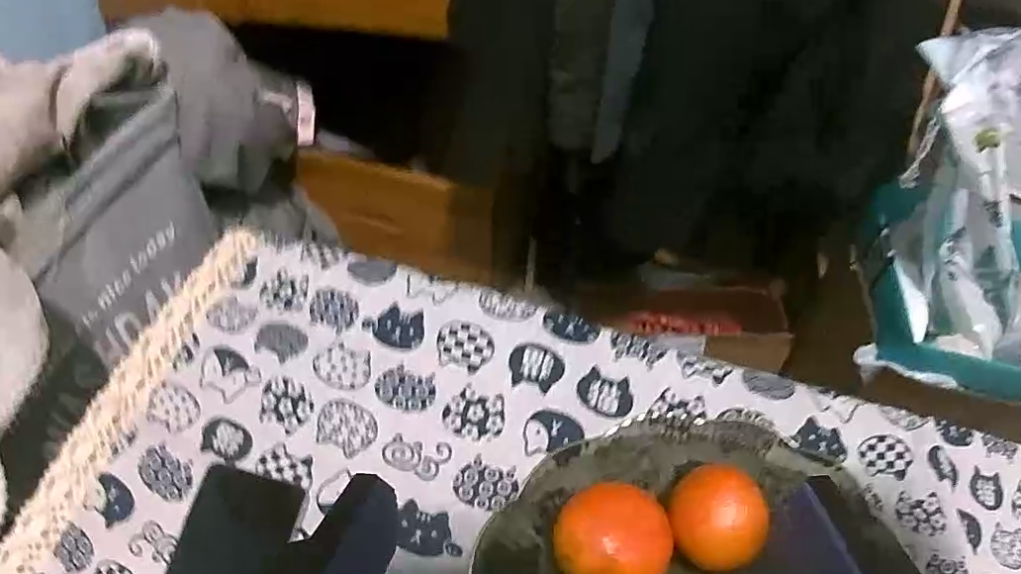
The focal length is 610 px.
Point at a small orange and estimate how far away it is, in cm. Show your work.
Pixel: (612, 532)
Opposite edges: (553, 539), (672, 539)
Apparent size = 672 - 553 = 119 px
Real size: about 6.4 cm
Depth = focal length * real size / apparent size = 610 * 6.4 / 119 = 32.8 cm
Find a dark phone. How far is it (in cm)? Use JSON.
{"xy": [244, 515], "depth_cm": 31.6}
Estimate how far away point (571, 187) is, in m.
0.65
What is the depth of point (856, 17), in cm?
48.4
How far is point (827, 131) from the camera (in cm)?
57.4
